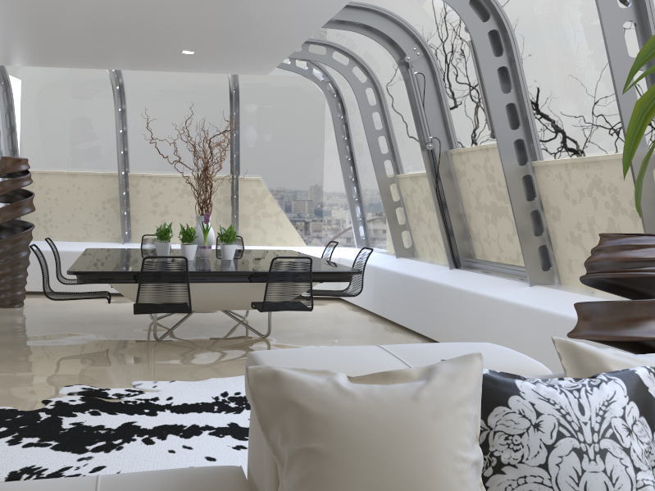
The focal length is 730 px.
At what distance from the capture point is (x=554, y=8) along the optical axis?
501 cm

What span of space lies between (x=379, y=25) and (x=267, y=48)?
3.86 ft

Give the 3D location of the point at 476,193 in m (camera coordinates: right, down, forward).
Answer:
(1.42, -0.50, 6.84)

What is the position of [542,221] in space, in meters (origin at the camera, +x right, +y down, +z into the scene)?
(1.75, -0.19, 5.86)

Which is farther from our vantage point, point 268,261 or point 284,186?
point 284,186

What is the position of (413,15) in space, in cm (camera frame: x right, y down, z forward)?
(80, -214, 669)

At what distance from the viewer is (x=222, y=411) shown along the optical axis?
4.67 m

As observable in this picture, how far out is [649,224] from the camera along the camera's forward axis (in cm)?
432

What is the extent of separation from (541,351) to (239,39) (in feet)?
13.2

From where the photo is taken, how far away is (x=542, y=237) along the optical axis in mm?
5864

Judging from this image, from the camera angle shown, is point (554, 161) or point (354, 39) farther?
point (354, 39)

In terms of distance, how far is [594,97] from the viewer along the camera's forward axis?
16.0ft

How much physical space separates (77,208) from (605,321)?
8.64 meters

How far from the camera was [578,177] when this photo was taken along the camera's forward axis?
5.22 meters

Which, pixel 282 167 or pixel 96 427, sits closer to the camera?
pixel 96 427

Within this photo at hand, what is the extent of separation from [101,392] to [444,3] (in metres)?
4.13

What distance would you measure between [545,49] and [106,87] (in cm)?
662

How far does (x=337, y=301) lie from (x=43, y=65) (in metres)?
4.82

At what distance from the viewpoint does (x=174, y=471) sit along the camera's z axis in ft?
7.63

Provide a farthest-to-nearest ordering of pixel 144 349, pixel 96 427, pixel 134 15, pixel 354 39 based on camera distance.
pixel 354 39, pixel 144 349, pixel 134 15, pixel 96 427

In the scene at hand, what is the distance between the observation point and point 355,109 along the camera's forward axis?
970 cm

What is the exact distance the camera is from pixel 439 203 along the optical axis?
23.8 ft

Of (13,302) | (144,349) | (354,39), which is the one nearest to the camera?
(144,349)
